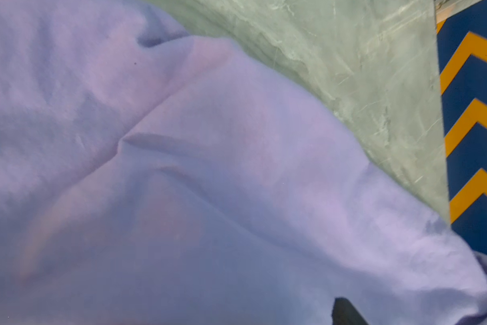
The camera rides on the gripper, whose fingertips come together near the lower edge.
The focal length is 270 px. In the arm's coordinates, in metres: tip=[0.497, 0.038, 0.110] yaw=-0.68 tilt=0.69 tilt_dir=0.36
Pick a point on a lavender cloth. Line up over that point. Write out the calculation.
Lavender cloth: pixel (24, 104)
Spot straight below the gripper: (195, 254)
Error right in the picture ≈ -0.088 m
Error up in the picture ≈ 0.078 m
Picture right, in the arm's axes = (cos(yaw), sin(yaw)) = (cos(-0.68), sin(-0.68)) = (0.778, -0.629)
Picture up, in the arm's axes = (-sin(yaw), cos(yaw)) = (0.629, 0.778)
Move = error right × picture right + error up × picture up = -0.088 × (0.778, -0.629) + 0.078 × (0.629, 0.778) = (-0.019, 0.116) m
New position = tip + move = (0.497, 0.038) + (-0.019, 0.116) = (0.478, 0.154) m
Distance to move = √((-0.019)² + 0.116²) = 0.118 m
Lined up already (within 0.02 m)? 0.118 ≥ 0.02, so no
